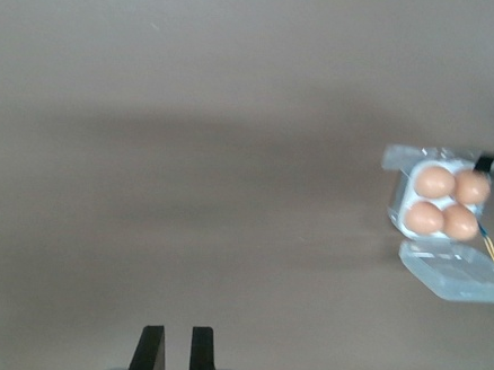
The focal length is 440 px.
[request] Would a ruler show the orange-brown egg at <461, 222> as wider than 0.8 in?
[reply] Yes.
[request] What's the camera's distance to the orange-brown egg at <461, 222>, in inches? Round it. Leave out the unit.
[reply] 21
